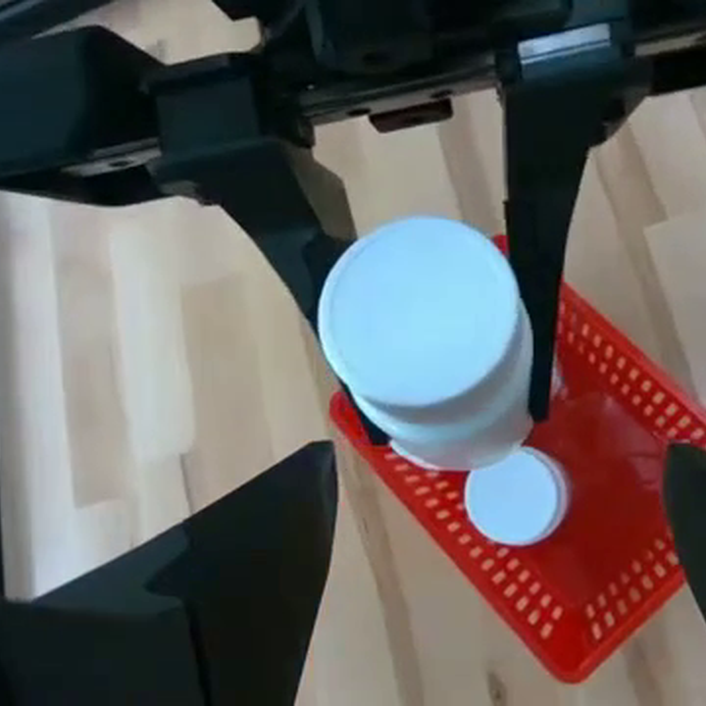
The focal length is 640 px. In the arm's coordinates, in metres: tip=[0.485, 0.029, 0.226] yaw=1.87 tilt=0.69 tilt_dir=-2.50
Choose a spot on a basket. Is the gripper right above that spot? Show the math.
Basket: pixel (636, 530)
Where the gripper would land: (586, 521)
Gap right in the image ~ 0.023 m
Gap up in the image ~ -0.005 m
Image right, in the arm's axes = (cos(yaw), sin(yaw)) = (cos(1.87), sin(1.87)) = (-0.295, 0.956)
Image up, in the arm's axes = (-sin(yaw), cos(yaw)) = (-0.956, -0.295)
Move = gap right * image right + gap up * image up = 0.023 * (-0.295, 0.956) + (-0.005) * (-0.956, -0.295) = (-0.002, 0.023) m
Goal = tip + move = (0.485, 0.029) + (-0.002, 0.023) = (0.483, 0.052) m
Length of the move = sqrt((-0.002)**2 + 0.023**2) = 0.023 m
Lined up (within 0.02 m)? 0.023 >= 0.02, so no
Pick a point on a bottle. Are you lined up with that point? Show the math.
Bottle: pixel (424, 338)
Where the gripper would land: (586, 521)
Gap right in the image ~ -0.011 m
Gap up in the image ~ 0.020 m
Image right, in the arm's axes = (cos(yaw), sin(yaw)) = (cos(1.87), sin(1.87)) = (-0.295, 0.956)
Image up, in the arm's axes = (-sin(yaw), cos(yaw)) = (-0.956, -0.295)
Move = gap right * image right + gap up * image up = -0.011 * (-0.295, 0.956) + 0.020 * (-0.956, -0.295) = (-0.016, -0.016) m
Goal = tip + move = (0.485, 0.029) + (-0.016, -0.016) = (0.469, 0.013) m
Length of the move = sqrt((-0.016)**2 + (-0.016)**2) = 0.023 m
Lined up (within 0.02 m)? 0.023 >= 0.02, so no
